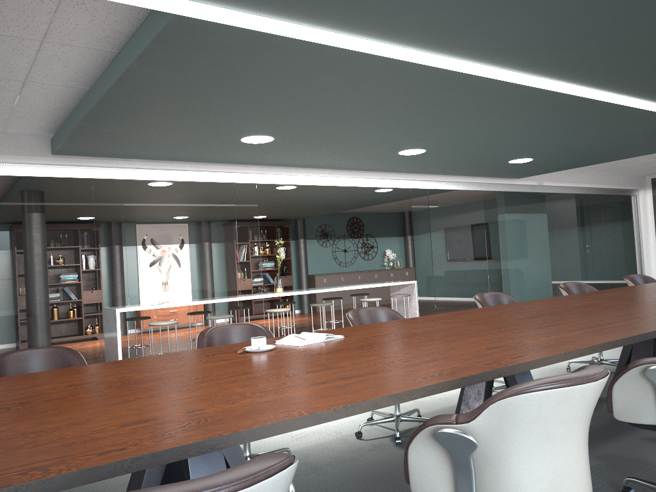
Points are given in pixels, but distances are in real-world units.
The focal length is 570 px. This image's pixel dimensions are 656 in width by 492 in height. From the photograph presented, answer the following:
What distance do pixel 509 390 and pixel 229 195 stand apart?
4.28 m

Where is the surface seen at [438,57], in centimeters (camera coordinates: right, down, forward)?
(53, -90, 273)

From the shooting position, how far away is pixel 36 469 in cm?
110

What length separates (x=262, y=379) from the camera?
6.02 ft

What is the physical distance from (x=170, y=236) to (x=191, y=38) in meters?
2.88

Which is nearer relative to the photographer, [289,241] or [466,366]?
[466,366]

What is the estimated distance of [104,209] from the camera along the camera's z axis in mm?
4694

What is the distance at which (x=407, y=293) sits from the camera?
29.8 ft

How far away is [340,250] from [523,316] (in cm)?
1016

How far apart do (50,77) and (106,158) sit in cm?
153

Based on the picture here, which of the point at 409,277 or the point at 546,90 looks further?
the point at 409,277

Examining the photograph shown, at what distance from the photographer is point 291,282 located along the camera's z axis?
11.9 m

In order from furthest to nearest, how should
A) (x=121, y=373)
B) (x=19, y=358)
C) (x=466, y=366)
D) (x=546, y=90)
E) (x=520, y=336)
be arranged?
(x=546, y=90), (x=19, y=358), (x=520, y=336), (x=121, y=373), (x=466, y=366)

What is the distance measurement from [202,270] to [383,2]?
3486 mm

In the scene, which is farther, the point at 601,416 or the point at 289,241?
the point at 289,241

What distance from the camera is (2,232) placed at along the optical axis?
4.27 metres

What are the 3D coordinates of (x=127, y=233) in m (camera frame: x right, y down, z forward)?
(-1.69, -0.11, 4.79)

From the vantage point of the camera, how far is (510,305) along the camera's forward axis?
12.4ft

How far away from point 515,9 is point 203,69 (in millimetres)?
1426

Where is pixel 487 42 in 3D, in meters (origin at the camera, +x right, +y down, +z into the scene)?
(0.73, -0.93, 2.61)

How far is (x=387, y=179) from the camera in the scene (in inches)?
254

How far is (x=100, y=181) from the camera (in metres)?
4.69

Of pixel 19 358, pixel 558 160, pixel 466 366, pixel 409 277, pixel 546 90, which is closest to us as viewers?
pixel 466 366
